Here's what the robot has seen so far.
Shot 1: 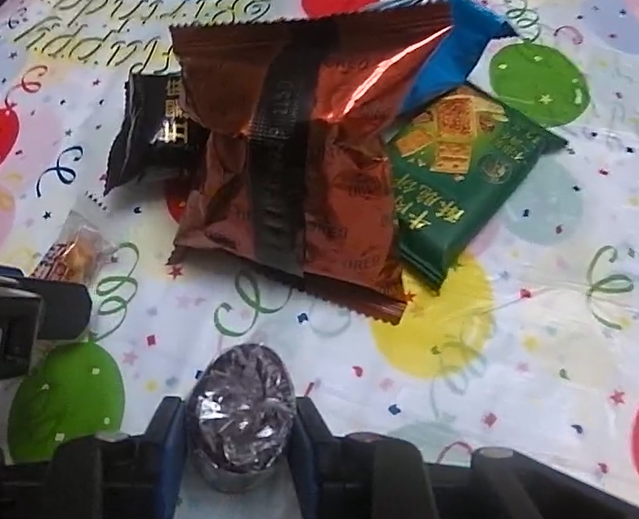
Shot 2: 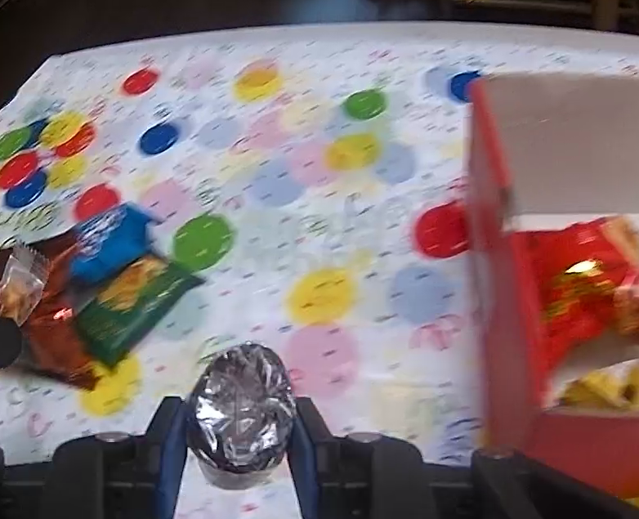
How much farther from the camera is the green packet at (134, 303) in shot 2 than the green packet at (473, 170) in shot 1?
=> 6.5 in
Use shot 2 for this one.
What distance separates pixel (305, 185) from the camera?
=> 17.9 in
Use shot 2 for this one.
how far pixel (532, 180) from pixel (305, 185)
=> 6.6 in
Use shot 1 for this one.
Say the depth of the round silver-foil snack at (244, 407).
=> 5.3 in
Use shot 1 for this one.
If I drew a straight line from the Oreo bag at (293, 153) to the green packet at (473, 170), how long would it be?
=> 3.2 in
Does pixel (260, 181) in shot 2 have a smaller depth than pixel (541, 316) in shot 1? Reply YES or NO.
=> NO
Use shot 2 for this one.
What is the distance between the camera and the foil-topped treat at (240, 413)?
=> 5.2 in
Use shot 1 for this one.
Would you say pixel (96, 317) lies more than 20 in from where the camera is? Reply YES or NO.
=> NO
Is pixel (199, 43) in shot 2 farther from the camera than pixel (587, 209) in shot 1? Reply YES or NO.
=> YES
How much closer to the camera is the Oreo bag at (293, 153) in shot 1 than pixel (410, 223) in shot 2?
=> 10.2 in
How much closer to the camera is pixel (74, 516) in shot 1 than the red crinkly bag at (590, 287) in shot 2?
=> 9.0 in
